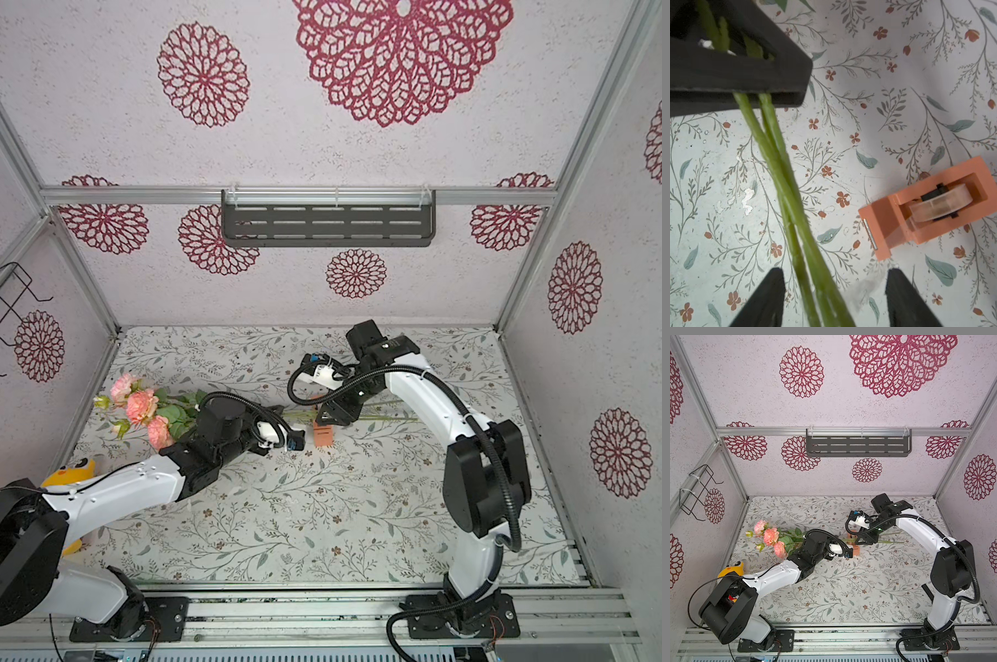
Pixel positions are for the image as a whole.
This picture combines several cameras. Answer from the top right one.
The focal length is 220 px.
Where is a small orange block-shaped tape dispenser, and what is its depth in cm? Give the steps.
Location: (932, 209)
Edges: (868, 233), (994, 180)
Size in pixels = √((994 − 868)² + (233 − 180)²) = 137 px
Actual size ≈ 11.2 cm
Depth = focal length × actual size / size in pixels = 220 × 11.2 / 137 = 18.0 cm
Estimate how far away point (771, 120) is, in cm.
10.3
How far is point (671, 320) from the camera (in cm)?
27.0
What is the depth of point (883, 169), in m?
0.254
